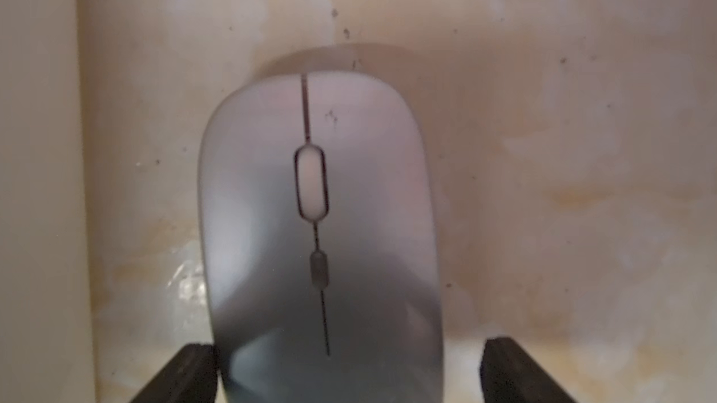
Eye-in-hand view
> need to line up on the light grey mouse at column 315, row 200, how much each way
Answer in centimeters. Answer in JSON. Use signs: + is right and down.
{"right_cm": -1, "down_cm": -4}
